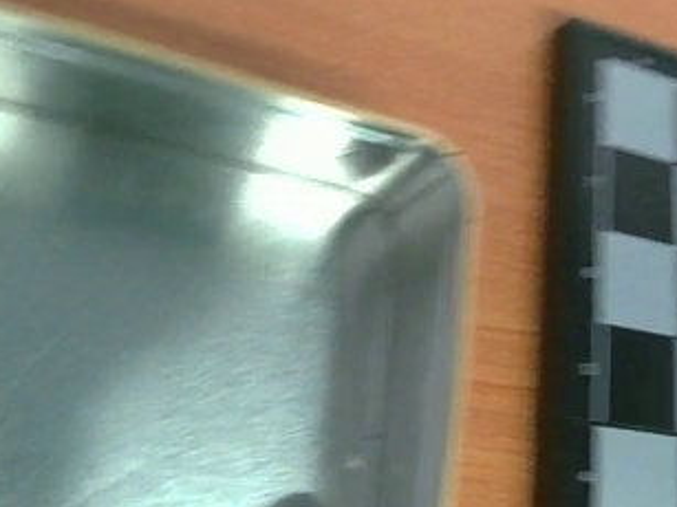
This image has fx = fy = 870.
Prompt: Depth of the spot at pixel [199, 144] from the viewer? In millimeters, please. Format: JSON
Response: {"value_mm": 247}

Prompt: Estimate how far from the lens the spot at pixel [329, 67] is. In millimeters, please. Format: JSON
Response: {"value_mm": 282}

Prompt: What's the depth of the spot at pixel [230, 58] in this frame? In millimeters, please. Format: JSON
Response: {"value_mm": 271}

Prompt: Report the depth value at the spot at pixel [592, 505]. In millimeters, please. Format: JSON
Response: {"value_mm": 254}

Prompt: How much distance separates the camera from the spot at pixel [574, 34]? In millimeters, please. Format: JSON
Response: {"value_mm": 302}

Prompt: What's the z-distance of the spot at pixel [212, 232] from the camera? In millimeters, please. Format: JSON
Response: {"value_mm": 250}

